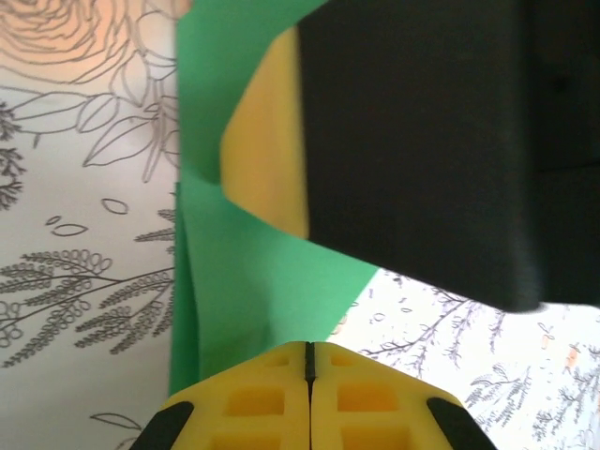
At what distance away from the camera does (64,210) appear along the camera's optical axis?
0.077 meters

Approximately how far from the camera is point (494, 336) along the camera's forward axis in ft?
0.562

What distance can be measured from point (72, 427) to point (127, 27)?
0.295 feet

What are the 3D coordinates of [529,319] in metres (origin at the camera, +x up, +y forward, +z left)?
(-0.049, 0.190, -0.119)

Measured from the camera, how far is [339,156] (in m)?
0.057

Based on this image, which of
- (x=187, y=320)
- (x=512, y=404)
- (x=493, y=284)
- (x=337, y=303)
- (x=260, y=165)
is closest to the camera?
(x=493, y=284)

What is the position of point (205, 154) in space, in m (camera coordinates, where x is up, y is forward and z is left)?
(0.018, 0.093, 0.025)

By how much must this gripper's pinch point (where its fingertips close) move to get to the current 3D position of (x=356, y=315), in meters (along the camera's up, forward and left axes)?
(0.004, 0.029, -0.016)

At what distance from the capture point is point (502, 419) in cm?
17.6

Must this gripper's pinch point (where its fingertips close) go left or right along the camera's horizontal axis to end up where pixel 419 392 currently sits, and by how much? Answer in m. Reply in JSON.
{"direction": "right", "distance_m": 0.019}

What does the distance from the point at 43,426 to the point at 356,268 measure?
90mm

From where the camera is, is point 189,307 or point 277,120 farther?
point 189,307

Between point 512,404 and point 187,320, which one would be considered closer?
point 187,320

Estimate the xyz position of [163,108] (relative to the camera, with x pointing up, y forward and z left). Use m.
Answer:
(0.028, 0.088, 0.034)

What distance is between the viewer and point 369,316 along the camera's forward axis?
126 millimetres

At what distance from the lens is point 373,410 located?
0.234 feet

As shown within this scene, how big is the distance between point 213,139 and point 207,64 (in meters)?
0.019

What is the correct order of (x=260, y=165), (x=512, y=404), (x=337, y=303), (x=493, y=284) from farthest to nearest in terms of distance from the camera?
(x=512, y=404) > (x=337, y=303) > (x=260, y=165) > (x=493, y=284)

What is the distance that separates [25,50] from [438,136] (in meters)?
0.081

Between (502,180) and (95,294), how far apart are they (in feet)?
0.270

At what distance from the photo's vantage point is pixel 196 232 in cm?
9.2

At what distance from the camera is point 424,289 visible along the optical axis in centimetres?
14.2

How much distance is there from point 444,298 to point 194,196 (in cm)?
10.9

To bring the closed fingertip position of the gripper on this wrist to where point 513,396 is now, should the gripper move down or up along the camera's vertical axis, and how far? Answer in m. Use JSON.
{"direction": "down", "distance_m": 0.052}

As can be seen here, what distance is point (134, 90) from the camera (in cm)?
8.4

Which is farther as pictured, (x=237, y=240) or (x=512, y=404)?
(x=512, y=404)

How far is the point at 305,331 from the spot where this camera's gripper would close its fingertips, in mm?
18
